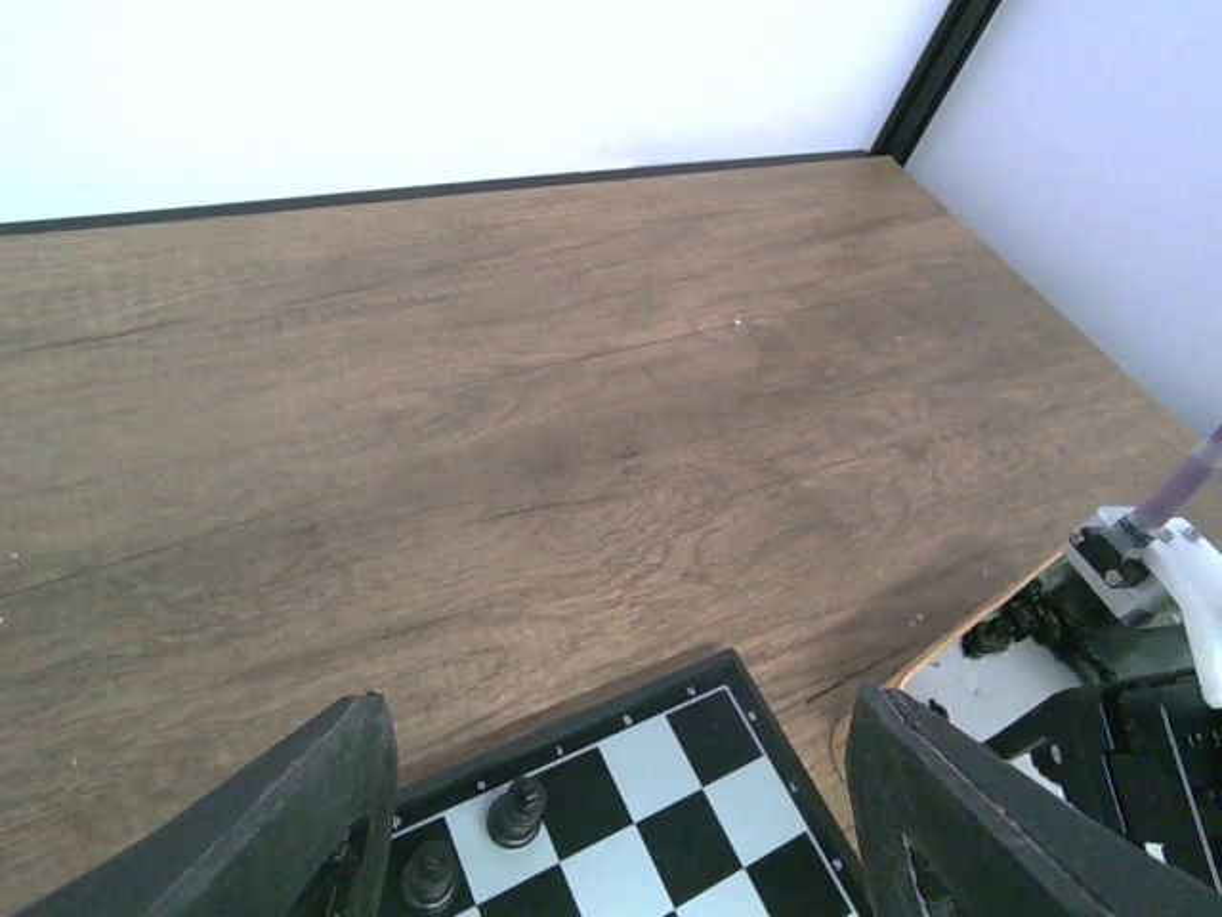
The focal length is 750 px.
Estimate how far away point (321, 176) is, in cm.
50.9
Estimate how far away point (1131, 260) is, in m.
0.612
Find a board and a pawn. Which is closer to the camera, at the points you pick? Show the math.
Board: at (684, 810), depth ≈ 28.8 cm
Pawn: at (516, 816), depth ≈ 26.1 cm
Depths: 26.1 < 28.8
Closer: pawn
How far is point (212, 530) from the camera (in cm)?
33.1
